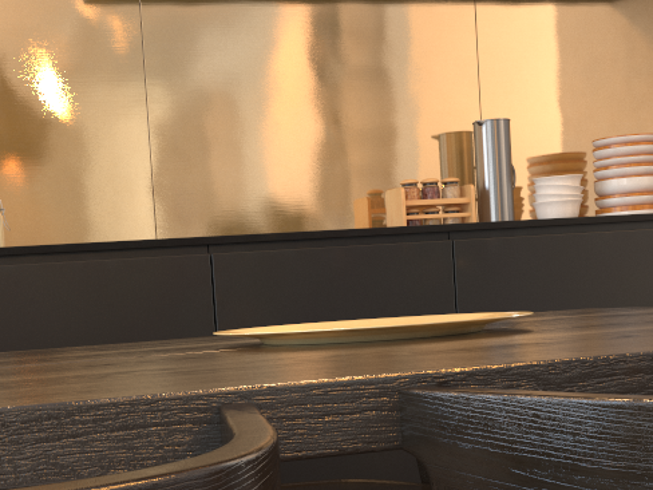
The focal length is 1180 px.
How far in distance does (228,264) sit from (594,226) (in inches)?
39.6

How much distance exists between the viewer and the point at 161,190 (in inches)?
138

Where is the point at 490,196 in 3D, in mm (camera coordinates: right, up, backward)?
(492, 143, -3684)

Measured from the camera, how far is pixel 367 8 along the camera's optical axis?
3757 millimetres

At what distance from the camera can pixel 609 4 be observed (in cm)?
405

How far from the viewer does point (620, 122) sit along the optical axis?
4.04m

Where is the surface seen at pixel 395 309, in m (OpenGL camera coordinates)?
(0.17, -0.16, -2.96)

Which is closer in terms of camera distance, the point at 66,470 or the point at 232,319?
the point at 66,470

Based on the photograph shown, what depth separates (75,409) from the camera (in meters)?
0.65

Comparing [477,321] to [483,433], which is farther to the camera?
[477,321]

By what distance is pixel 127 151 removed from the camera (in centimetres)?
347

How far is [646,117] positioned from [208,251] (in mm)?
1866

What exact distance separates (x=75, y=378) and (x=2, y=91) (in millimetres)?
2631

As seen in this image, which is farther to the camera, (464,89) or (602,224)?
(464,89)

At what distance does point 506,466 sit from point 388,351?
36cm

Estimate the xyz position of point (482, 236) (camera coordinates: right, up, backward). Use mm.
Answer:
(394, 18, -3080)

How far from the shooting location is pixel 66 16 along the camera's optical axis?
343 cm

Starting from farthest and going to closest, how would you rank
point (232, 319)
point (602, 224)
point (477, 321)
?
point (602, 224) → point (232, 319) → point (477, 321)

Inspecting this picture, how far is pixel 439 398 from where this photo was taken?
27.1 inches

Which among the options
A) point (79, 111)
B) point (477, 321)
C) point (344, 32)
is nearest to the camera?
point (477, 321)

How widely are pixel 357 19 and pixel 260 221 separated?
2.28 ft

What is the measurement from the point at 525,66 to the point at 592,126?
1.00 feet

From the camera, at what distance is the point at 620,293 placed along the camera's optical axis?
3.19 metres
